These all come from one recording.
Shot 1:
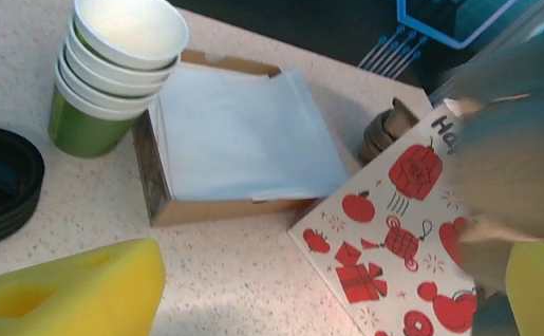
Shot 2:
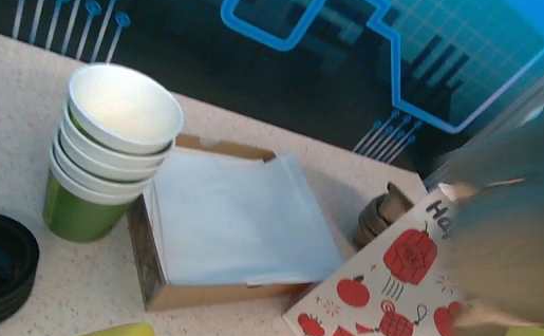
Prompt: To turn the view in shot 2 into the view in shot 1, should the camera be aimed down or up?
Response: Down

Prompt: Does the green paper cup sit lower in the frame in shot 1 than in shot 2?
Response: No

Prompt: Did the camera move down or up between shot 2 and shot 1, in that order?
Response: Down

